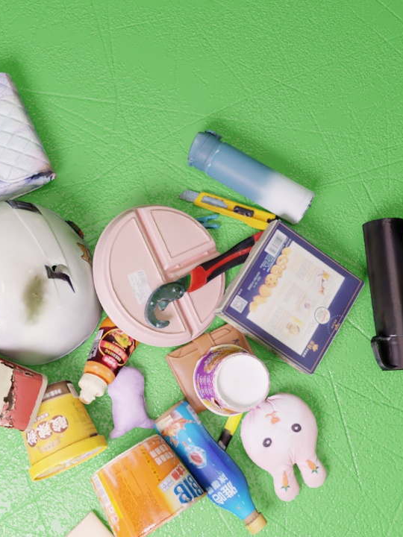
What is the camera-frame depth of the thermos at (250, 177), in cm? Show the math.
Edges: (192, 143), (307, 209)
Physical span across the view ≈ 22.1 cm
Span in the image = √((307 - 192)² + (209 - 143)²) = 133 px
Focal length ≈ 680 px
Depth = focal length × physical span / span in the image = 680 × 22.1 / 133 = 113.0 cm
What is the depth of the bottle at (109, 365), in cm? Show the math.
Edges: (123, 331), (79, 398)
Physical span across the view ≈ 12.2 cm
Span in the image = √((123 - 79)² + (398 - 331)²) = 80 px
Depth = focal length × physical span / span in the image = 680 × 12.2 / 80 = 103.7 cm
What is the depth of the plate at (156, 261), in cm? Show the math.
Edges: (160, 205), (160, 347)
Physical span across the view ≈ 22.2 cm
Span in the image = 347 - 205 = 142 px
Depth = focal length × physical span / span in the image = 680 × 22.2 / 142 = 106.3 cm
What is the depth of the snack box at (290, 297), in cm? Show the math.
Edges: (241, 265), (338, 331)
Physical span across the view ≈ 18.6 cm
Span in the image = √((338 - 241)² + (331 - 265)²) = 117 px
Depth = focal length × physical span / span in the image = 680 × 18.6 / 117 = 108.1 cm
